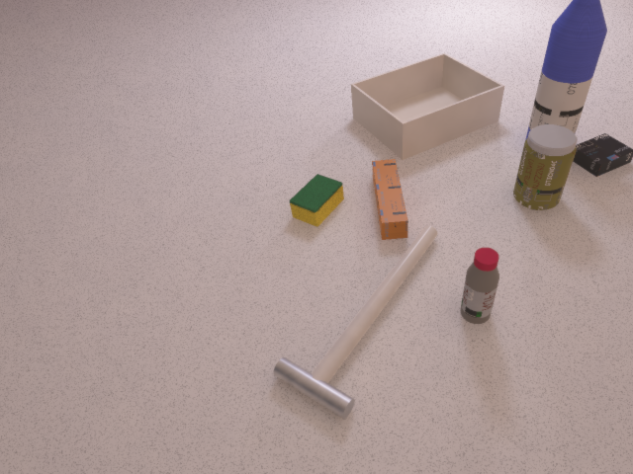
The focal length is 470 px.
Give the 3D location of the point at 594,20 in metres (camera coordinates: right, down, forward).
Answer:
(0.450, -0.351, 0.727)

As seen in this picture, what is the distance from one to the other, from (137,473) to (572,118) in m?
0.887

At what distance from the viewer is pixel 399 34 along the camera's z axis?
1.393 meters

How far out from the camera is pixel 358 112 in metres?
1.040

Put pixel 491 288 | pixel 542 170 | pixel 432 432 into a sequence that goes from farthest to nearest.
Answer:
pixel 542 170
pixel 491 288
pixel 432 432

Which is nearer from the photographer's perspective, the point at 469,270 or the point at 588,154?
the point at 469,270

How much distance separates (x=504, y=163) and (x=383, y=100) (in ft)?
1.082

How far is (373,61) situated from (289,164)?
1.624ft

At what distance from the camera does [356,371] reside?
621 millimetres

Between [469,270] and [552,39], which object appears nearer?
[469,270]

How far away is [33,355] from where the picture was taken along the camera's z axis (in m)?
0.708

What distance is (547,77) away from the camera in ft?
2.664

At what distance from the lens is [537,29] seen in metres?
1.323

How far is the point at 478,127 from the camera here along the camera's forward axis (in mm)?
988

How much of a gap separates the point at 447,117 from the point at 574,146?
0.277 m

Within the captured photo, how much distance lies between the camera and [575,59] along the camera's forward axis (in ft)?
2.498

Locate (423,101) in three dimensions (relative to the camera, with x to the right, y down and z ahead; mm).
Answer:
(255, -322, 1094)
